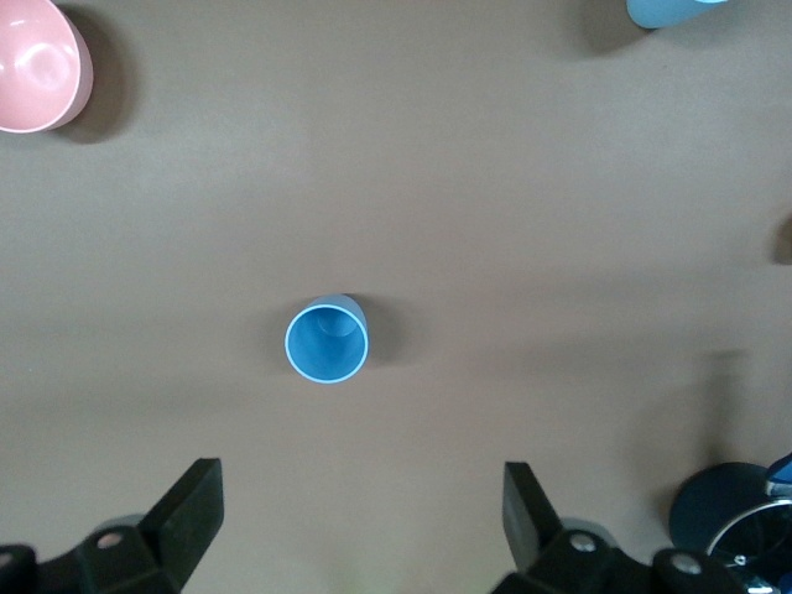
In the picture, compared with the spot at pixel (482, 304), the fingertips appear lower.
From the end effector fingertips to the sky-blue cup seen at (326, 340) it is 38cm.
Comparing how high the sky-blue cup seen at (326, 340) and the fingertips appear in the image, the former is higher.
